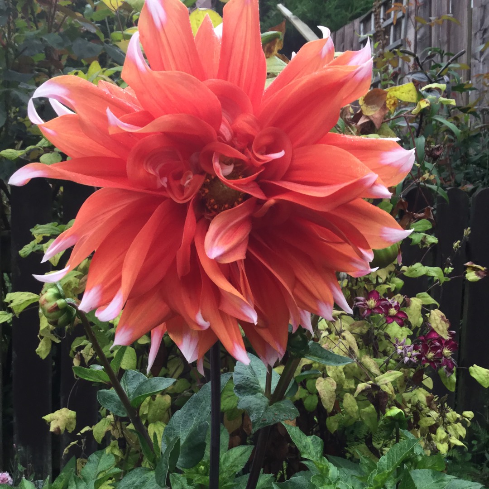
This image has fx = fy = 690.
the curled petal at pixel column 230, row 233 width, estimated: 2.4 centimetres
the dahlia petal at pixel column 78, row 172 → the flower center at pixel column 220, row 194 length: 8.6 centimetres
the dahlia petal at pixel column 78, row 172 vs the green leaf at pixel column 191, row 426 farther: the green leaf
breadth of the flower center at pixel column 220, row 194: 2.8 centimetres
the curled petal at pixel column 230, row 233 z distance from camera: 39.3 centimetres
